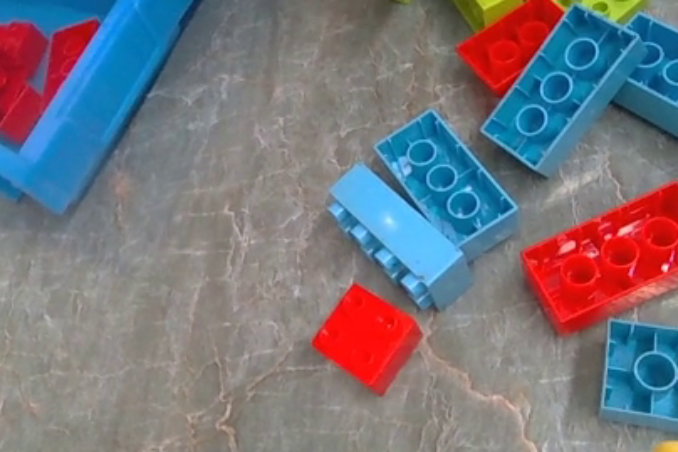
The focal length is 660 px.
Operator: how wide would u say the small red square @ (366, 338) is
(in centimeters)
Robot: The small red square @ (366, 338): about 3.4cm.
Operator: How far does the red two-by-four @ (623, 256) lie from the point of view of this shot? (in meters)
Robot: 0.248m, roughly.
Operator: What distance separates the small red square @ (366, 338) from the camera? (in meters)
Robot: Estimated at 0.262m.
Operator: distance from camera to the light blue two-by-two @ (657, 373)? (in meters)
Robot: Looks like 0.229m.
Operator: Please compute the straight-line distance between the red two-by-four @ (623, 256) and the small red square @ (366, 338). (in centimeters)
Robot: Around 10.2cm, point to point.
